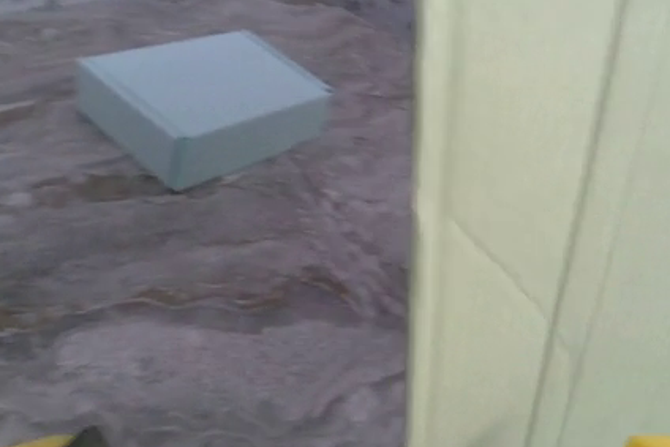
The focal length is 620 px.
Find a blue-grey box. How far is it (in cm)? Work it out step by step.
Location: (209, 103)
Opposite edges: (101, 129), (327, 89)
Apparent span = sqrt((327 - 101)^2 + (129 - 89)^2) = 230 px
Real span ≈ 16.7 cm
Depth = focal length * real span / apparent span = 620 * 16.7 / 230 = 45.0 cm
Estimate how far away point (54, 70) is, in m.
0.462
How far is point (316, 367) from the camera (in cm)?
33.1
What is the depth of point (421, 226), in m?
0.074
